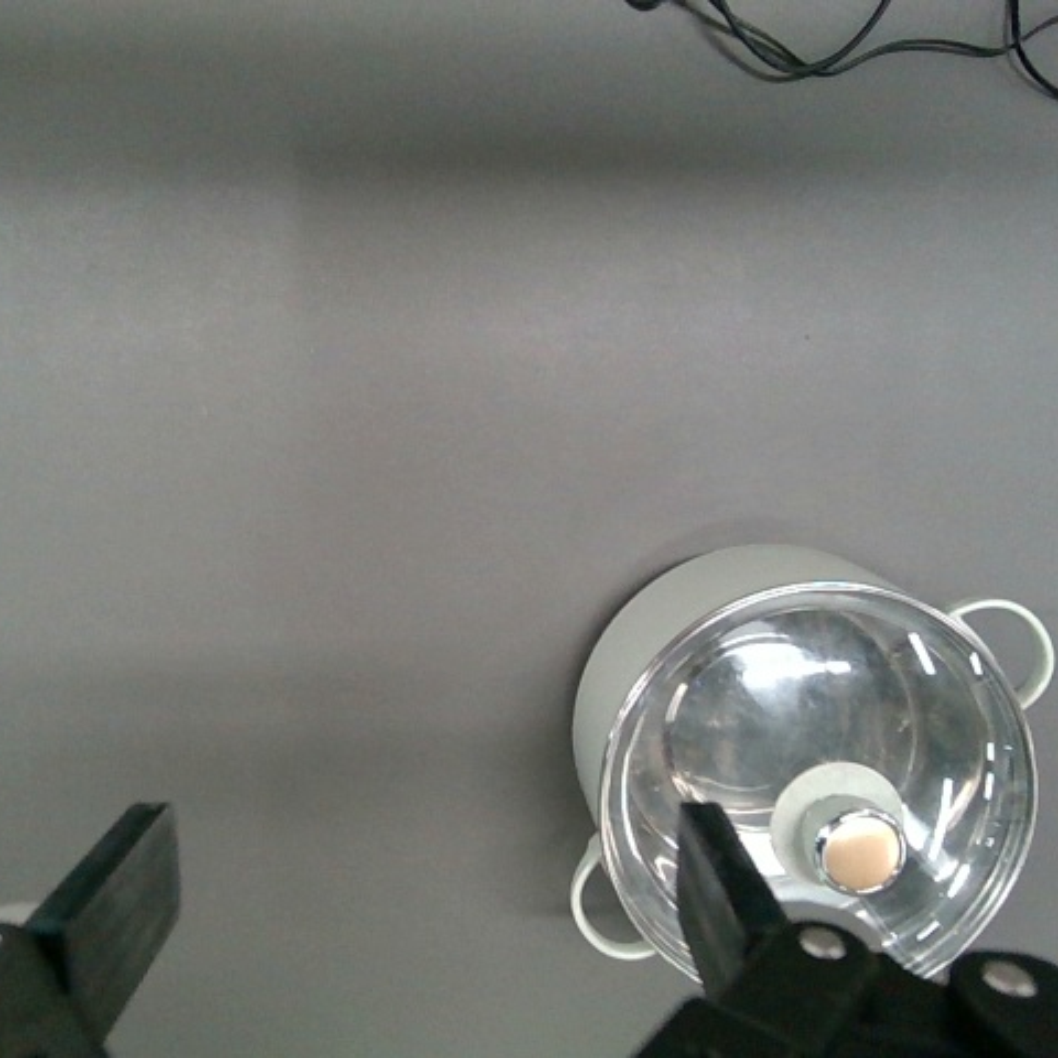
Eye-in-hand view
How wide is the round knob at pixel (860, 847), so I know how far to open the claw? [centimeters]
I'd say 5 cm.
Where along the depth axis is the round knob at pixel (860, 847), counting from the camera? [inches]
Its depth is about 16 in.
